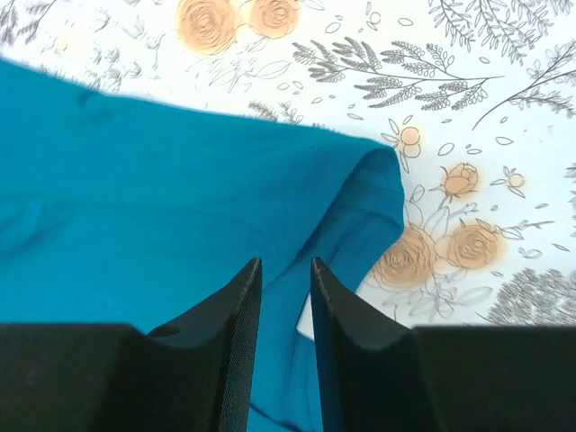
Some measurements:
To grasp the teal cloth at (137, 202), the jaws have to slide left.
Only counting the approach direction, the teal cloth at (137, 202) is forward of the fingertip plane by 7 cm.
